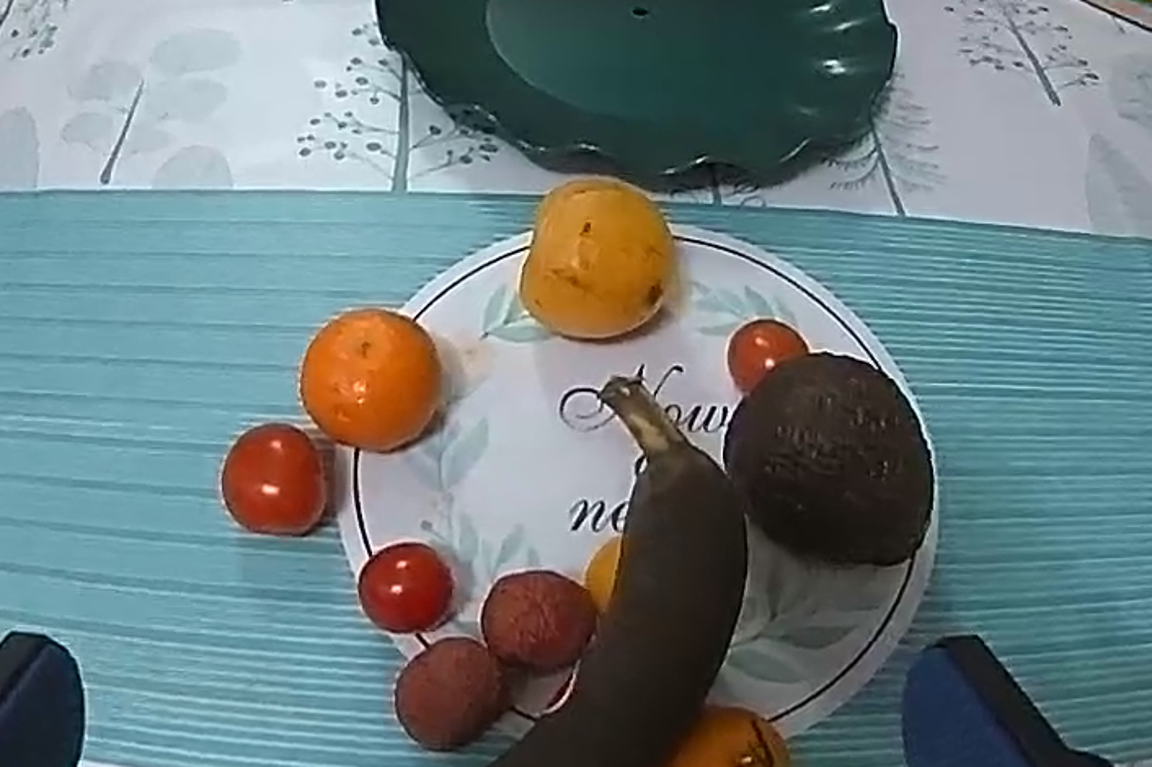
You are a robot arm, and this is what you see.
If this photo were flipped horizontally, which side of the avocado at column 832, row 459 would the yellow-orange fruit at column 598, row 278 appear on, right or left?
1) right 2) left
1)
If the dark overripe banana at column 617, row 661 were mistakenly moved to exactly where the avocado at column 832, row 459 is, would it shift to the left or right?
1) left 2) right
2)
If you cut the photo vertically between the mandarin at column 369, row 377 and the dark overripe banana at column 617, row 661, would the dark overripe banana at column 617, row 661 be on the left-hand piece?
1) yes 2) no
2)
